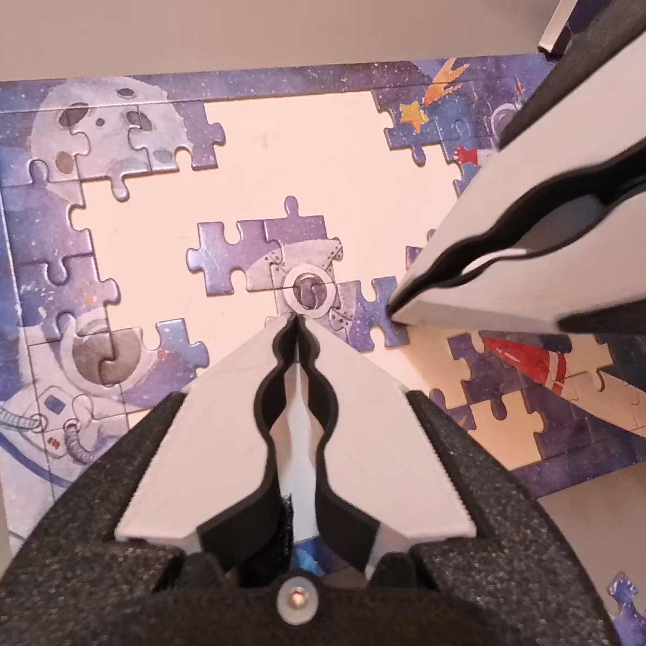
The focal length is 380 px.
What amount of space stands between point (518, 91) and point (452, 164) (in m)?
0.061

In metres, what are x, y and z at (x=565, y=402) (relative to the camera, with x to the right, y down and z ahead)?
(0.110, 0.038, 0.178)

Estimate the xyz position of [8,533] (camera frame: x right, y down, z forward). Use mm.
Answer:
(-105, 71, 115)

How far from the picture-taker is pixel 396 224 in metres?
0.180

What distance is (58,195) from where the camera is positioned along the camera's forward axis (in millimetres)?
147

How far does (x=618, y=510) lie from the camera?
6.71 inches

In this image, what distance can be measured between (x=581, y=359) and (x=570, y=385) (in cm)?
1.5

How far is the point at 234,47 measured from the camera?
0.600 ft

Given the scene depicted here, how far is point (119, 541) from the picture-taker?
58mm

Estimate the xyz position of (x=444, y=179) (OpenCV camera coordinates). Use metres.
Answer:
(0.057, -0.068, 0.193)

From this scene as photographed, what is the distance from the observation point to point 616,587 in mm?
161

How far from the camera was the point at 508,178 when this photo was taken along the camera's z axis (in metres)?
0.120

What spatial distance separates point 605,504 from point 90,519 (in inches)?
8.04

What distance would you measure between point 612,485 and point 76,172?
0.874 feet

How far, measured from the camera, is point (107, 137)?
158mm

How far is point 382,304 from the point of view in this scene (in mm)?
168
